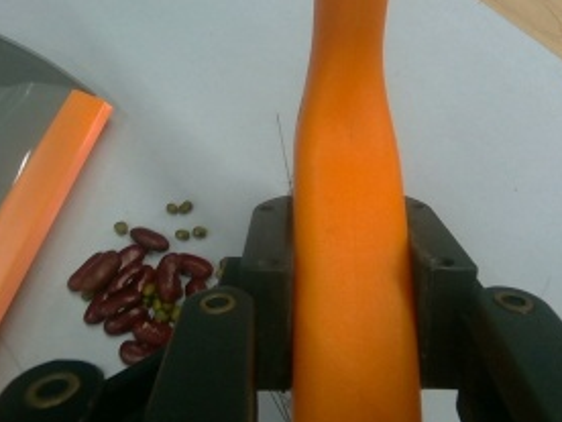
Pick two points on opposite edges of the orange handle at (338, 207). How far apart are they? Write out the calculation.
Real span ≈ 2.3 cm
Edges: (294, 207), (404, 207)
Span in pixels = 404 - 294 = 110 px
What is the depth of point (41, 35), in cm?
21.2
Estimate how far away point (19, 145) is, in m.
0.18
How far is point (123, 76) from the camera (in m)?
0.21
